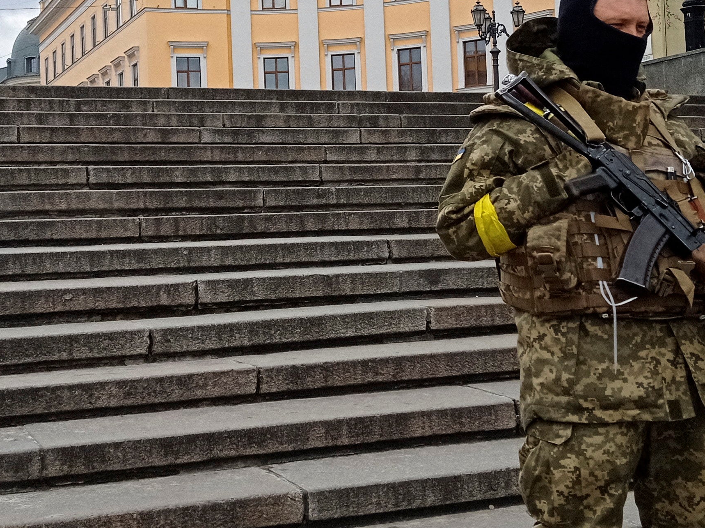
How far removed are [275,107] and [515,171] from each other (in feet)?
24.4

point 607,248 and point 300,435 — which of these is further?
point 300,435

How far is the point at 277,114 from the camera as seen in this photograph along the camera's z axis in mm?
9635

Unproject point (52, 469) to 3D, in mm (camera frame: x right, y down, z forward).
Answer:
(-1144, 775, 4317)

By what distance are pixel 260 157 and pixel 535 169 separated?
5.92 meters

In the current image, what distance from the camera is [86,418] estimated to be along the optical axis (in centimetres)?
486

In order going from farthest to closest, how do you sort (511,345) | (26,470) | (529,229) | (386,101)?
1. (386,101)
2. (511,345)
3. (26,470)
4. (529,229)

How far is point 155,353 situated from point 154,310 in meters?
0.55

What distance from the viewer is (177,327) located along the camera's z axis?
5527 millimetres

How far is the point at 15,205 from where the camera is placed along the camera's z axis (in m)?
7.03

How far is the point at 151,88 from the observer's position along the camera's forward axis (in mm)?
10215

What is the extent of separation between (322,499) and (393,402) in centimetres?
100

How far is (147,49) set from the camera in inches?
1854

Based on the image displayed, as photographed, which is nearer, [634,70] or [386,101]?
[634,70]

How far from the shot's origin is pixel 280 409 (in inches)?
197

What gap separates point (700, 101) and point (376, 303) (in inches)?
251

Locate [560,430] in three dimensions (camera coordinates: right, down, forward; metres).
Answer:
(0.51, 0.40, 2.83)

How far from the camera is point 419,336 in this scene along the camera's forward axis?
5987 millimetres

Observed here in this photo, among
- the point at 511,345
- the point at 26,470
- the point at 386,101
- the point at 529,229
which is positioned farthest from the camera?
the point at 386,101

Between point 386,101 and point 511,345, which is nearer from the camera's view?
point 511,345

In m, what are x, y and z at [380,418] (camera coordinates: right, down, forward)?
(0.12, 0.65, 4.86)

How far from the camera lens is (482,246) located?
289 cm

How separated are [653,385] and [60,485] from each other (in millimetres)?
2458
